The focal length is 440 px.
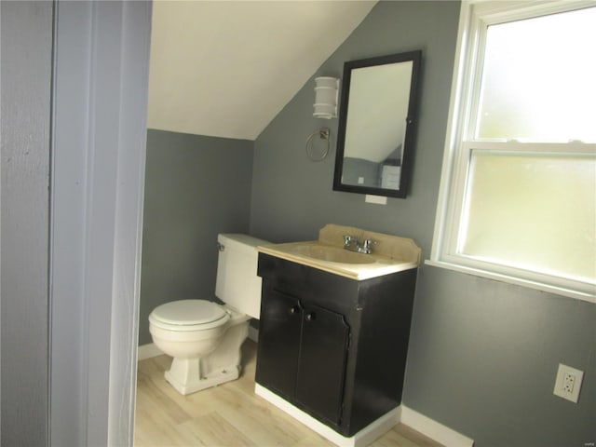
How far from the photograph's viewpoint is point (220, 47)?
232 centimetres

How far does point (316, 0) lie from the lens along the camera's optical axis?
2.21 metres

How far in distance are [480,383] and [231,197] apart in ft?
6.38

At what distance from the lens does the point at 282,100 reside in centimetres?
288

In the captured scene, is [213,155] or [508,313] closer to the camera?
[508,313]

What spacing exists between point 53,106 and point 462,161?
1937 millimetres

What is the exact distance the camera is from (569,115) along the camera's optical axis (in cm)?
184

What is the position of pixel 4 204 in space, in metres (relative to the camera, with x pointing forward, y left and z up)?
(0.51, 0.35, 0.02)

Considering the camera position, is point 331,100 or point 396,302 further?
point 331,100

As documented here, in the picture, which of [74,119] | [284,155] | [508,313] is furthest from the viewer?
[284,155]

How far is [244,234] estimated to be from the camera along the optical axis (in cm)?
320

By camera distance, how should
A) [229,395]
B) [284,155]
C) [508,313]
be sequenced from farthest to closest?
[284,155], [229,395], [508,313]

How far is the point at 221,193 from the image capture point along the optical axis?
10.0ft

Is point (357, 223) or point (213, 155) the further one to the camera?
point (213, 155)

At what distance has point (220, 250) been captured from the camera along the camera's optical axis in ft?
9.50

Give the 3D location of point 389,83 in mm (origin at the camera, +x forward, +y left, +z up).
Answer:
(2299, -483, 739)

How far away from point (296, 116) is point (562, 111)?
1.53m

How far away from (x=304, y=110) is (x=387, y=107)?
0.67m

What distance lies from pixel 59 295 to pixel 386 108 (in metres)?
2.06

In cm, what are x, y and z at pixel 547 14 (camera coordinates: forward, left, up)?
(188, -107, 90)

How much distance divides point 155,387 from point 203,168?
1.39 meters

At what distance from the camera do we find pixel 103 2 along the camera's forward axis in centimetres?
53

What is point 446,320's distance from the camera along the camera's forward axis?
2.17 meters
